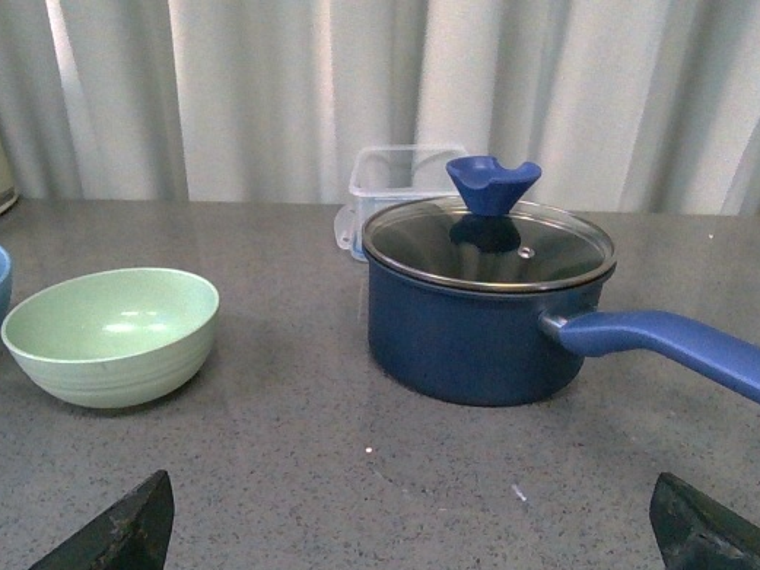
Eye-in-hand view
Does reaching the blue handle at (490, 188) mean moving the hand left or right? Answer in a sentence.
The lateral correction needed for the blue handle at (490, 188) is to the right.
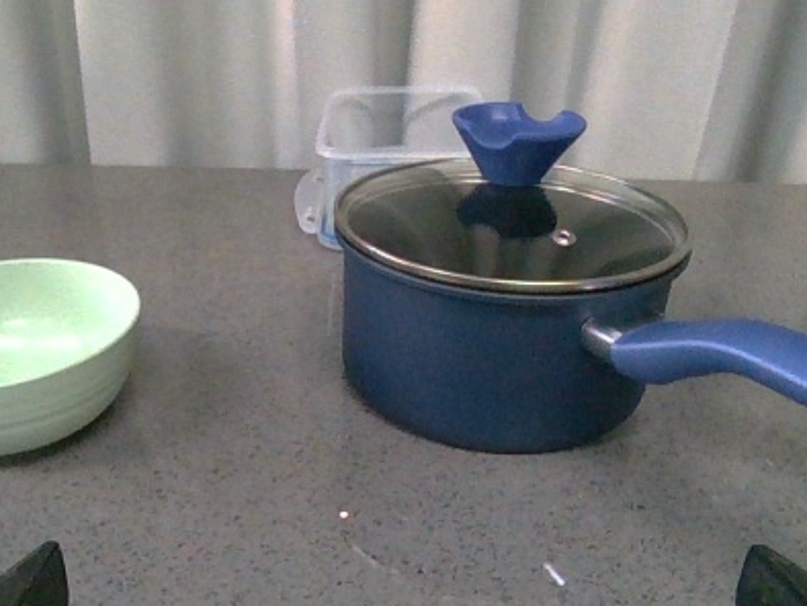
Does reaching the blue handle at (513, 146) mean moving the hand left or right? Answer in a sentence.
The lateral correction needed for the blue handle at (513, 146) is to the right.
